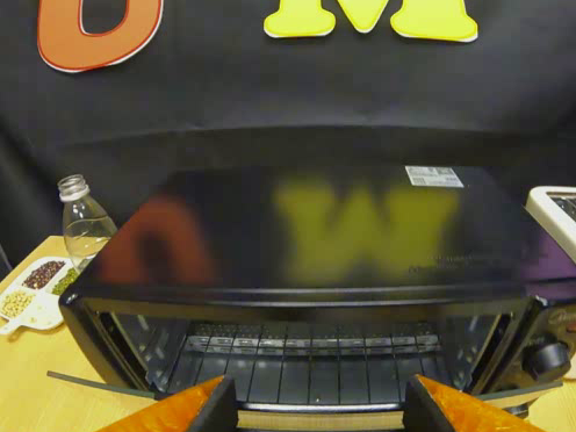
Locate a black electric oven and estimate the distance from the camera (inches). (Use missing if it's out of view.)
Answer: x=311, y=231, 9 inches
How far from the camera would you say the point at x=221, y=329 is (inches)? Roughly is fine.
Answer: About 13 inches
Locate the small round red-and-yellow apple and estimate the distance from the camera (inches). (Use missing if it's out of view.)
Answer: missing
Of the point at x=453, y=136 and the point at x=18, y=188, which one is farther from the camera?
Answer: The point at x=18, y=188
